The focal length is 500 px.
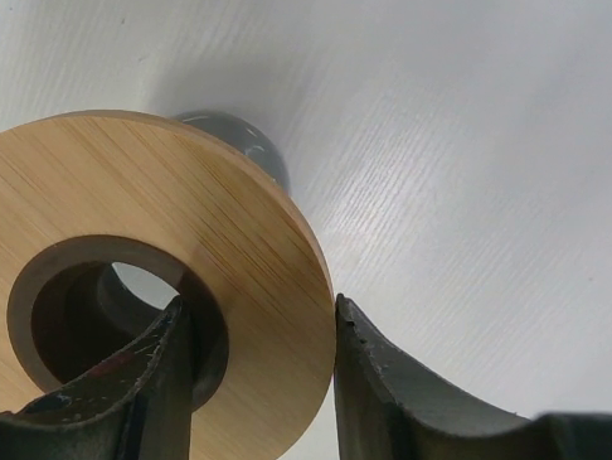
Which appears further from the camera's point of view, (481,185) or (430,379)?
(481,185)

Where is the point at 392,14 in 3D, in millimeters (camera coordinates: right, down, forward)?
(41, -102, 238)

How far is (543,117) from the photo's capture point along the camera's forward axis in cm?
25.7

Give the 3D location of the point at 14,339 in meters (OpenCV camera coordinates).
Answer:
(-0.081, 0.030, 0.131)

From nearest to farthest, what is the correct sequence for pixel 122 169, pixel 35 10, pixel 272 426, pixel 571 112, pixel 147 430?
pixel 147 430
pixel 122 169
pixel 272 426
pixel 35 10
pixel 571 112

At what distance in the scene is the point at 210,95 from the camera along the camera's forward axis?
250mm

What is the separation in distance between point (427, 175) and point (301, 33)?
9.8 cm

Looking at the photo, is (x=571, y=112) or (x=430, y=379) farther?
(x=571, y=112)

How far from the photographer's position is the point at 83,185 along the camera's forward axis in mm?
115

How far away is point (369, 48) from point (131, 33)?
11.7 centimetres

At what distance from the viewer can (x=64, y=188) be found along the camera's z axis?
116mm

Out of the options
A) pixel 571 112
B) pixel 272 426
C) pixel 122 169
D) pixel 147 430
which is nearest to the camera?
pixel 147 430

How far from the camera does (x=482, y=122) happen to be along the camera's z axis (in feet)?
0.845

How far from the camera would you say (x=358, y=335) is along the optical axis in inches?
4.29

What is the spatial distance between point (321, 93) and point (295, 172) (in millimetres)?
43

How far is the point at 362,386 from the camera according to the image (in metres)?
0.092

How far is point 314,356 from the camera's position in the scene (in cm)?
13.1

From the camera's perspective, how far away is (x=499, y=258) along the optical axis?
0.939 ft

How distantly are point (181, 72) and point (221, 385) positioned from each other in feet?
0.556

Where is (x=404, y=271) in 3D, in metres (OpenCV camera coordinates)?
(0.057, 0.024, 0.288)

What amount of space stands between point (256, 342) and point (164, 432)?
46mm

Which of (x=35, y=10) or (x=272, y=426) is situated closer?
(x=272, y=426)

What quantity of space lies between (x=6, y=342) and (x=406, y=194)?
0.202m
